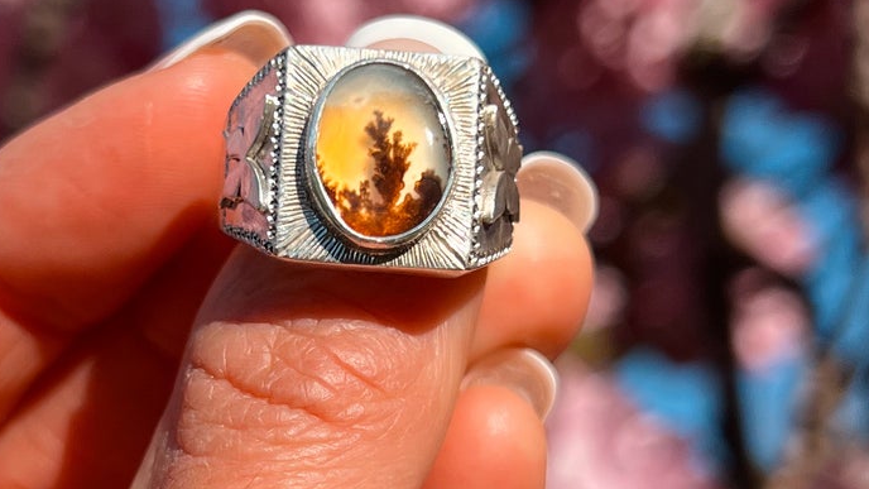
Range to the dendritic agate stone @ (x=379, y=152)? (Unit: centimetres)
15.5 centimetres.
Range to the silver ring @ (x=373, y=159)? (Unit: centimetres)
15.5 centimetres.
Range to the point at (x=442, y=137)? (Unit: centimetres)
15.9 centimetres.
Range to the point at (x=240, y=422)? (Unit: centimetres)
15.1 centimetres.
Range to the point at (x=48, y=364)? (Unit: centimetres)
21.4 centimetres.
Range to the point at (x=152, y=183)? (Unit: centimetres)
18.8 centimetres.
